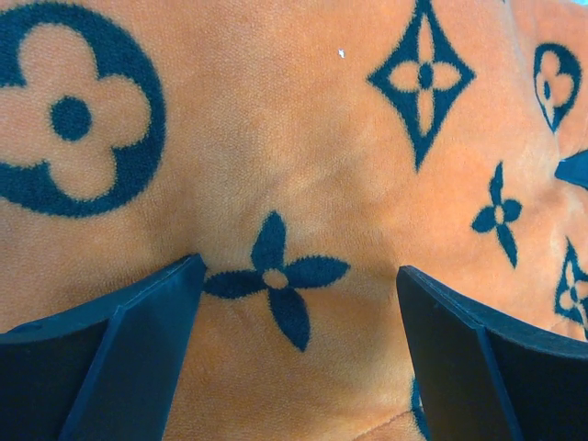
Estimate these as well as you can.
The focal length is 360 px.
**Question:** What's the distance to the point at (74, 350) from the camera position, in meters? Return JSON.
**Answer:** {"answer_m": 0.067}

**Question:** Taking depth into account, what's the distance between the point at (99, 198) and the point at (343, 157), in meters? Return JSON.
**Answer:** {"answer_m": 0.090}

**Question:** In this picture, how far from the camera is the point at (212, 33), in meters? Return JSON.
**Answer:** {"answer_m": 0.123}

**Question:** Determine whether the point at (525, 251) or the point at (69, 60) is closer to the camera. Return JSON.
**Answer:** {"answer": "point at (69, 60)"}

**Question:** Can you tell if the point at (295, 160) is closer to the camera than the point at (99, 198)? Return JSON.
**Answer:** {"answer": false}

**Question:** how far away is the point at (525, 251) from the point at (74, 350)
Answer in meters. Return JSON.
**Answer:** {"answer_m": 0.222}

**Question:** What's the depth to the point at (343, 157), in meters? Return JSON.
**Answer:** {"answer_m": 0.146}

